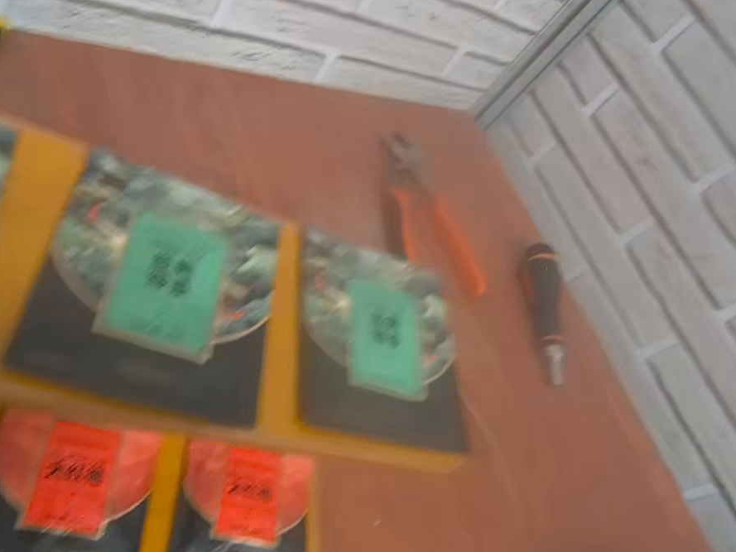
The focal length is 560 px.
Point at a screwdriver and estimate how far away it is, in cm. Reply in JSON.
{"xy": [537, 271], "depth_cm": 58.5}
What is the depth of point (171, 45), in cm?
51.2
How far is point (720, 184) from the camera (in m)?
0.581
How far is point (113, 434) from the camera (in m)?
0.300
